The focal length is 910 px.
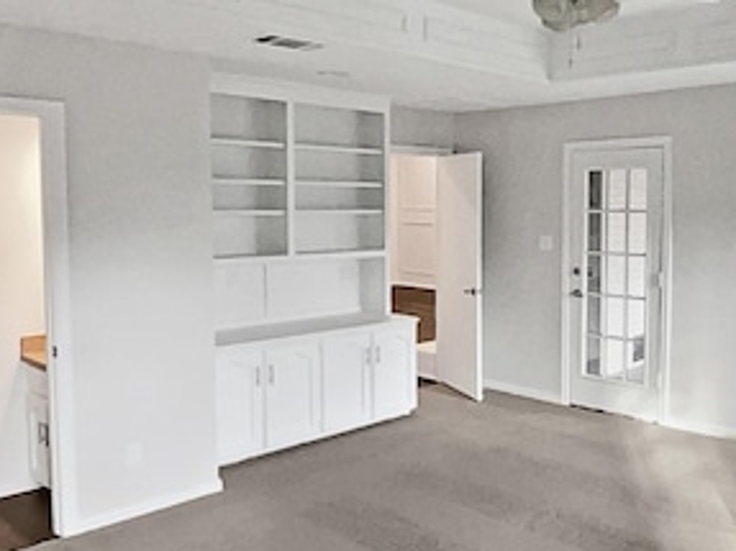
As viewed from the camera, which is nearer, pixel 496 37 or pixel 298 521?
pixel 298 521

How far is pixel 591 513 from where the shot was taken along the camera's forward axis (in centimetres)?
455

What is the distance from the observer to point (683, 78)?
5.52 m

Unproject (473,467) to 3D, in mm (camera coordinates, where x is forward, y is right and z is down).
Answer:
(5464, 642, 1172)

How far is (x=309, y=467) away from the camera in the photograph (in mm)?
5608

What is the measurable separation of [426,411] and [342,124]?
2210mm

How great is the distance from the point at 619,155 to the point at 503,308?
1684 millimetres

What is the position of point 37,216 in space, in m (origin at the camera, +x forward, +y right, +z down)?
(5.51, -1.79, -0.30)

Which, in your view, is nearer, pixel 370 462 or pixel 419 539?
pixel 419 539

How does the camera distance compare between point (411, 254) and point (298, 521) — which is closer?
point (298, 521)

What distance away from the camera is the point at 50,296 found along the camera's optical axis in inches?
181

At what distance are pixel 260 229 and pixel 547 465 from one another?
2.50 metres

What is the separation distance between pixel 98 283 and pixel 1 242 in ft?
3.03

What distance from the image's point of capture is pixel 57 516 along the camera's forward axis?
4646mm

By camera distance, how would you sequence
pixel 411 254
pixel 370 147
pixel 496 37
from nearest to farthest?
pixel 496 37, pixel 370 147, pixel 411 254

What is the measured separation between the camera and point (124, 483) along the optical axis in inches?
192

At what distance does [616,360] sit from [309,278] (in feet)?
7.71

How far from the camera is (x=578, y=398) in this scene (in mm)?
6960

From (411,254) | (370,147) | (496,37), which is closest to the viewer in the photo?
(496,37)

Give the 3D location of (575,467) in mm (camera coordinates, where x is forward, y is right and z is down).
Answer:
(5386, 1265, 1173)

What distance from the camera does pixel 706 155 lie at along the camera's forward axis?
19.5ft

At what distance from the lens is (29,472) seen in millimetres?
5466

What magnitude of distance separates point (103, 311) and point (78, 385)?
1.25ft
